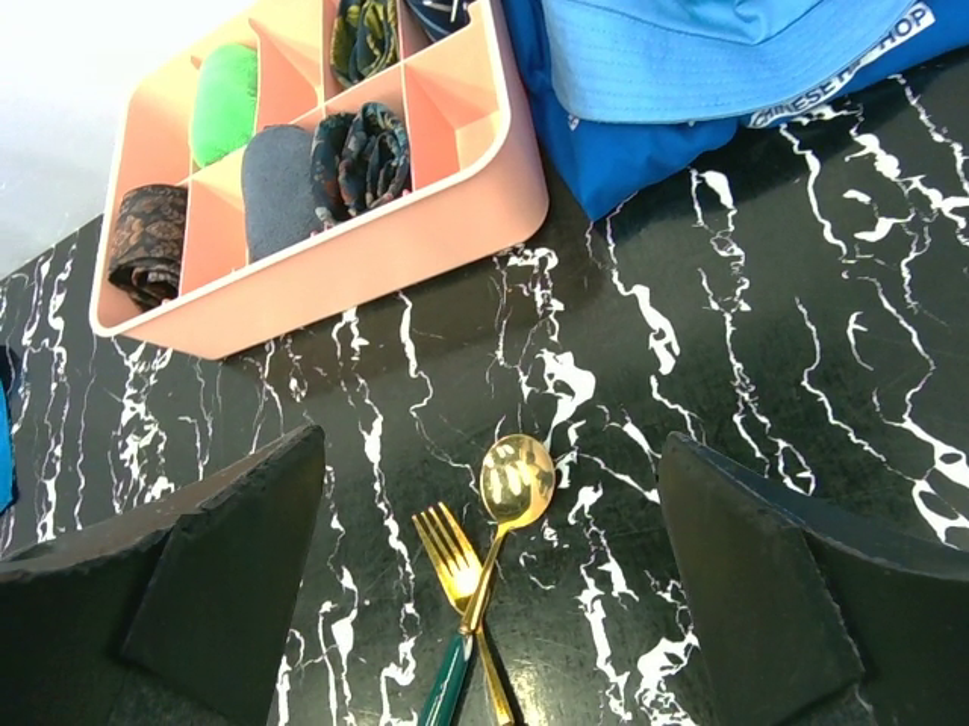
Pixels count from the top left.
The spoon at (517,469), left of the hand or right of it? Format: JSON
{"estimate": "right"}
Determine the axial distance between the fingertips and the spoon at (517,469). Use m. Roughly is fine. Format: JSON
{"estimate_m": 0.07}
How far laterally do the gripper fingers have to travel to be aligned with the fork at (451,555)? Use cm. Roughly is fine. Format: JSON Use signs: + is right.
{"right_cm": -2}
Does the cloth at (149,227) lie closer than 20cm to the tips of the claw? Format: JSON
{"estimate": false}
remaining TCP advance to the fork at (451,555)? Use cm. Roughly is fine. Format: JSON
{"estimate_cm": 4}
